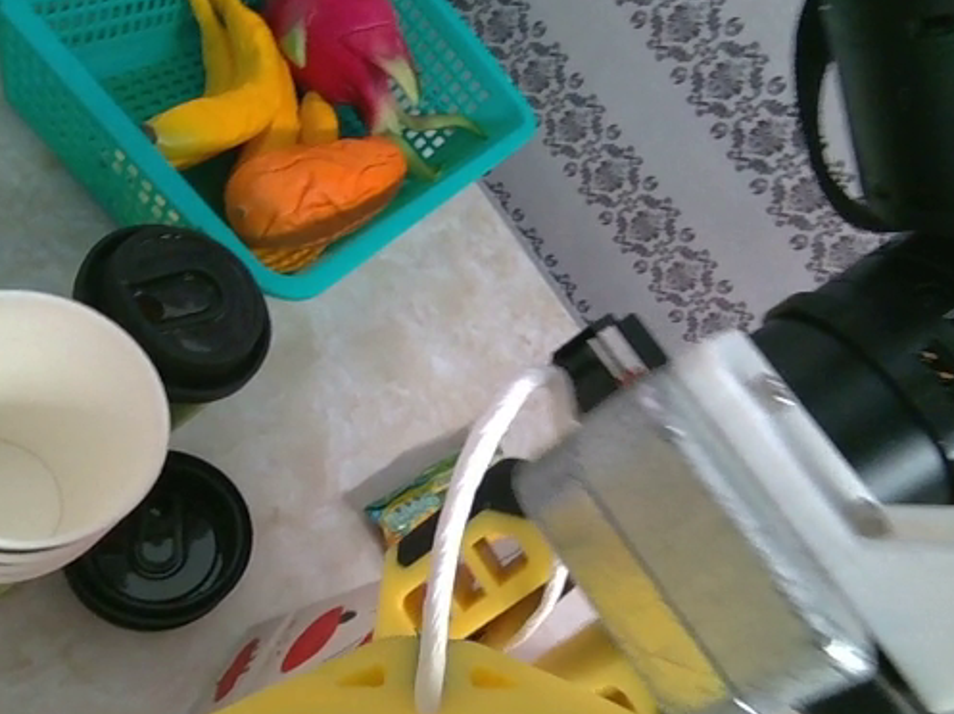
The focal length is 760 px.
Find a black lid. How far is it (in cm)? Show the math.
Pixel: (167, 565)
Endpoints: (111, 621), (233, 485)
Apparent span = √((233 − 111)² + (621 − 485)²) = 183 px
Physical span ≈ 8.7 cm
Distance = focal length × physical span / apparent span = 760 × 8.7 / 183 = 36.1 cm
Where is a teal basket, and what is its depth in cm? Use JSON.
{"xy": [91, 18], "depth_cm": 48.3}
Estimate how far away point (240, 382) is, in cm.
33.9
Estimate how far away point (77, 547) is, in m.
0.25
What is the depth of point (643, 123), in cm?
68.6
